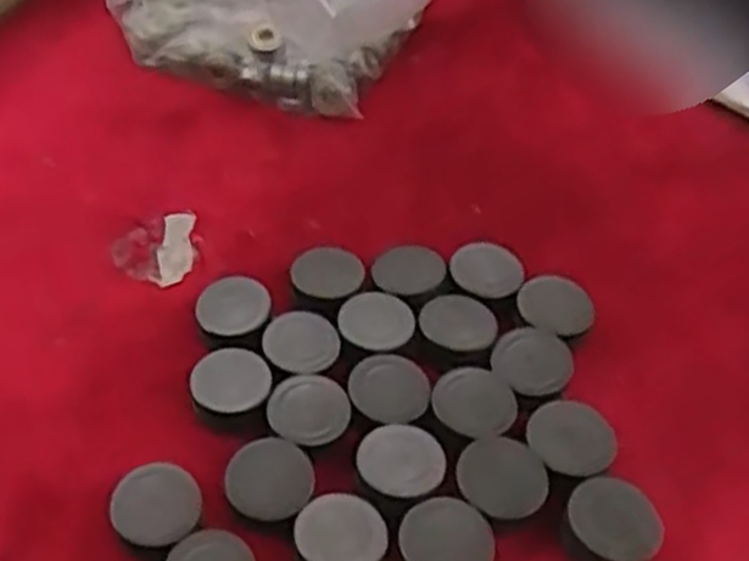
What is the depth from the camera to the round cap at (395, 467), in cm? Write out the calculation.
Opposite edges: (355, 463), (446, 463)
Real size parallel to the image plane: about 3.5 cm
Size in pixels = 446 - 355 = 91 px
Focal length: about 950 px
Depth = focal length * real size / size in pixels = 950 * 3.5 / 91 = 36.5 cm
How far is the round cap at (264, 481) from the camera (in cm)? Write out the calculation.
Opposite edges: (223, 481), (315, 481)
Real size parallel to the image plane: about 3.4 cm
Size in pixels = 315 - 223 = 92 px
Depth = focal length * real size / size in pixels = 950 * 3.4 / 92 = 35.1 cm
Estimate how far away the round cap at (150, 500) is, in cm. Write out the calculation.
Opposite edges: (108, 504), (203, 504)
Real size parallel to the image plane: about 3.4 cm
Size in pixels = 203 - 108 = 95 px
Depth = focal length * real size / size in pixels = 950 * 3.4 / 95 = 34.0 cm
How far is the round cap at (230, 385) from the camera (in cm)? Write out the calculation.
Opposite edges: (189, 381), (272, 381)
Real size parallel to the image plane: about 3.4 cm
Size in pixels = 272 - 189 = 83 px
Depth = focal length * real size / size in pixels = 950 * 3.4 / 83 = 38.9 cm
